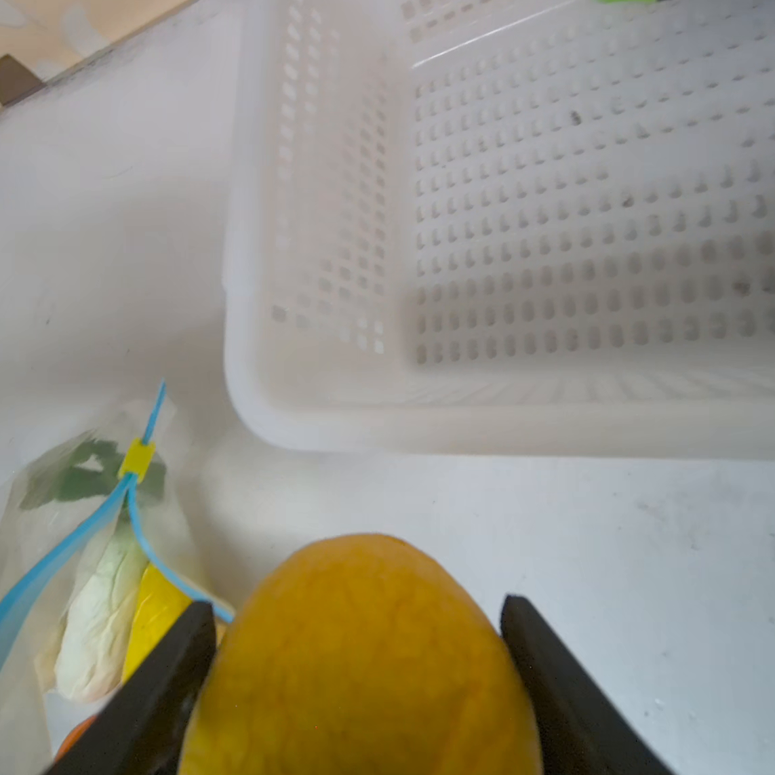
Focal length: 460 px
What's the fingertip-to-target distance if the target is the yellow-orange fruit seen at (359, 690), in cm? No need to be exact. 3 cm
